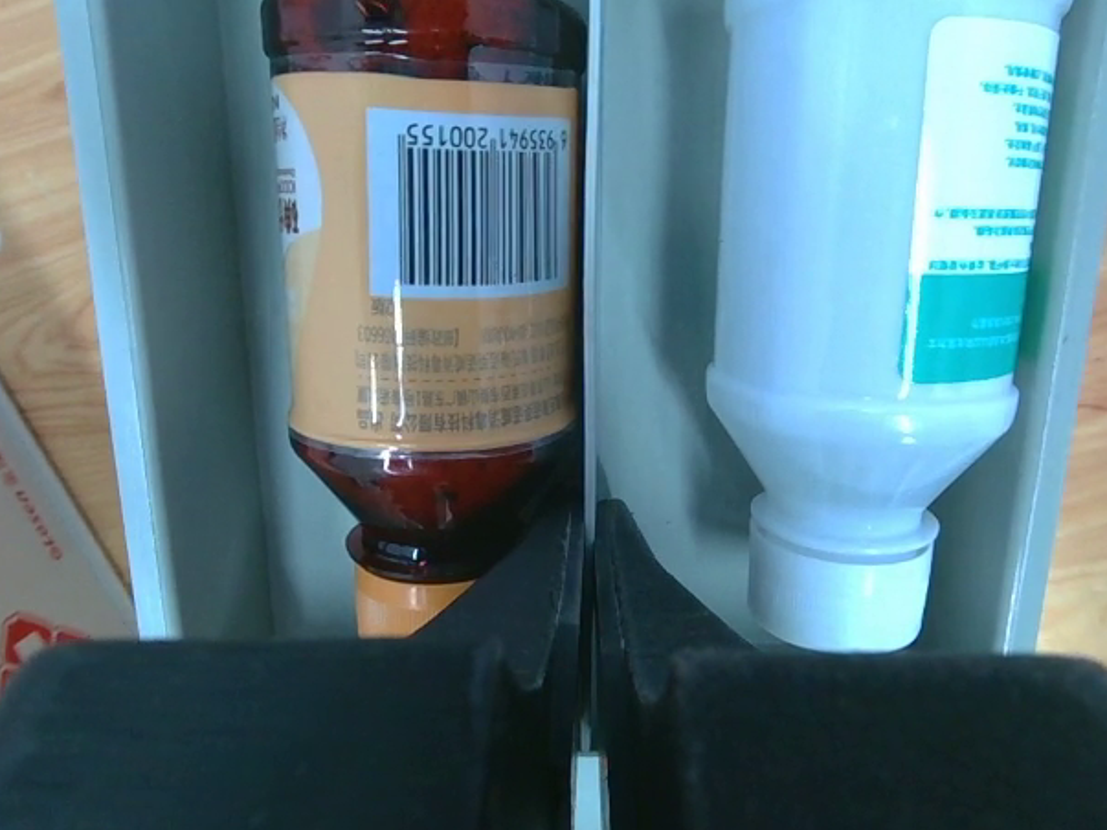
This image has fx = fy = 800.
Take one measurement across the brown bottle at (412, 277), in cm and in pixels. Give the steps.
True size ≈ 4.4 cm
Opposite edges: (287, 277), (579, 277)
Apparent size = 579 − 287 = 292 px
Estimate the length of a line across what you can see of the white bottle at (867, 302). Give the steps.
True size ≈ 4.3 cm
Opposite edges: (718, 295), (1021, 310)
Apparent size = √((1021 − 718)² + (310 − 295)²) = 303 px
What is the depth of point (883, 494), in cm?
11.4
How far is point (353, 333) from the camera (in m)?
0.11
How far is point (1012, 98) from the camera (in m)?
0.10
